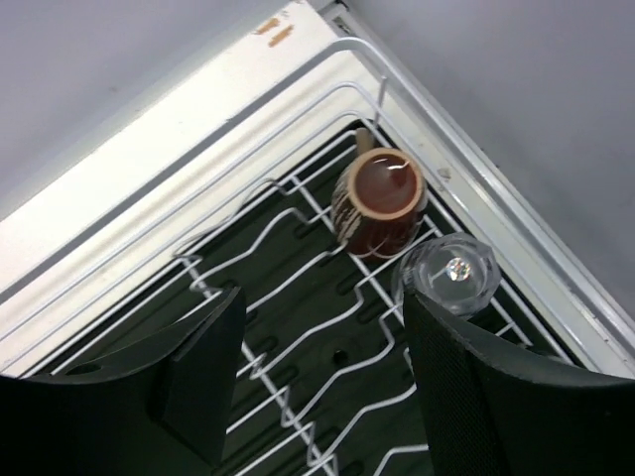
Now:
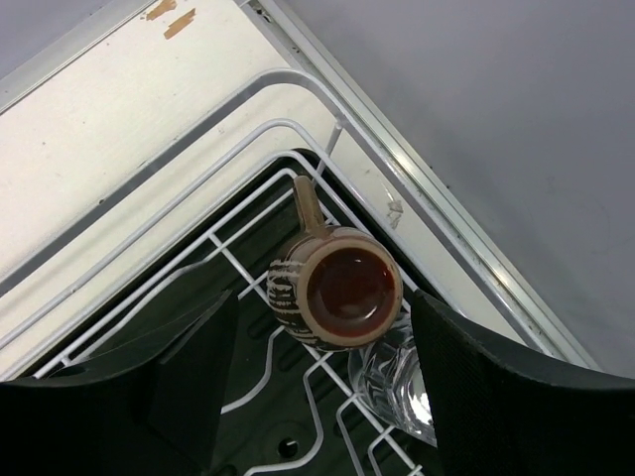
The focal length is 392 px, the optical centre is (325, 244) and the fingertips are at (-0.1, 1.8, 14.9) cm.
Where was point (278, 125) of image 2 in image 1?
[344, 86]
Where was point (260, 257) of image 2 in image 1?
[329, 198]
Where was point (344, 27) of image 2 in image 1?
[406, 33]
